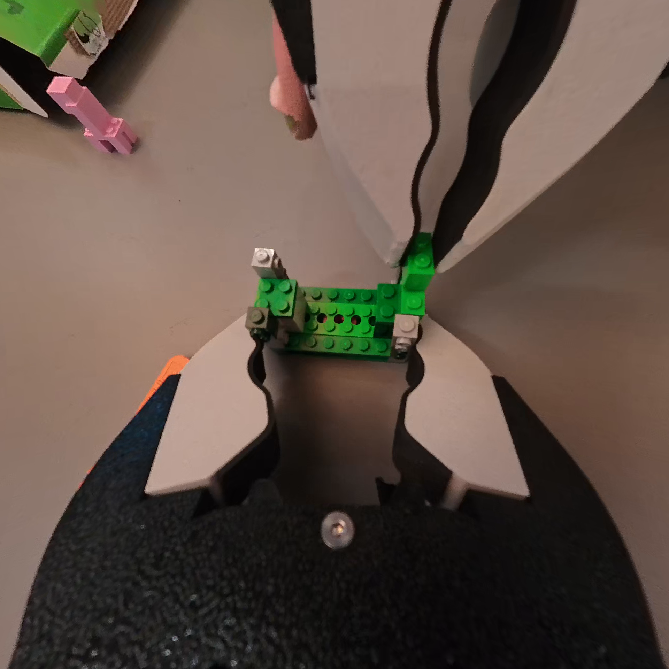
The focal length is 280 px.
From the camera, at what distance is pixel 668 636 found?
10.2 centimetres

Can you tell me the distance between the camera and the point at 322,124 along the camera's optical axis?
6.1cm

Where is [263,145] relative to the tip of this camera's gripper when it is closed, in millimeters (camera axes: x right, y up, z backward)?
(-49, 119, -46)

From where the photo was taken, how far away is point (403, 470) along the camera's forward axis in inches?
3.02

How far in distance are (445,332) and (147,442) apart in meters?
0.102

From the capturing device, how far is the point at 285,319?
0.115 metres

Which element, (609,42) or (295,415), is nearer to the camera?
(609,42)

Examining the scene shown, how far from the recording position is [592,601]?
45mm

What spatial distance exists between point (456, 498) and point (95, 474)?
80mm

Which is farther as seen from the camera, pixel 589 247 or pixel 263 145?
pixel 263 145

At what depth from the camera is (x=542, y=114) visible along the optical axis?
56mm

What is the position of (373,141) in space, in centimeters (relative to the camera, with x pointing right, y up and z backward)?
(0.8, 4.2, -6.1)

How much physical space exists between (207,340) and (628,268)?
0.727 feet

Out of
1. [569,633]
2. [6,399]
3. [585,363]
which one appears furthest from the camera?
[6,399]

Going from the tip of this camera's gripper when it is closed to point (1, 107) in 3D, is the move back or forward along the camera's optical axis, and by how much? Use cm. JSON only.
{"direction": "forward", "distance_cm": 7.6}

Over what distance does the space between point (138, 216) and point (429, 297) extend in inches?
7.46

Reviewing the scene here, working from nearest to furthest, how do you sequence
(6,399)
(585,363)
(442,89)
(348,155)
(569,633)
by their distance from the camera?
(569,633) → (348,155) → (585,363) → (6,399) → (442,89)

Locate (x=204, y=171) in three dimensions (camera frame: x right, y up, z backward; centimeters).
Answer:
(-8.7, 10.9, -18.8)

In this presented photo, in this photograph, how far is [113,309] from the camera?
0.538 feet

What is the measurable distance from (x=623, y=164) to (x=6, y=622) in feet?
1.250

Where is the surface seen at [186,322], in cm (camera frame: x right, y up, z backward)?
(-8.3, 0.7, -15.7)

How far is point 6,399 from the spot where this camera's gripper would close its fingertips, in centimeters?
18.6

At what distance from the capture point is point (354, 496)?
125 mm

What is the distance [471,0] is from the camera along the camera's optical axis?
0.211m

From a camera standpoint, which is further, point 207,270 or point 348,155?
point 207,270

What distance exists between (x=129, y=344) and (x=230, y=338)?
0.091 m

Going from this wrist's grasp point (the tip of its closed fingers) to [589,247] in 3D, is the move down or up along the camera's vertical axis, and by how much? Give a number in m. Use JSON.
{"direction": "up", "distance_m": 0.036}
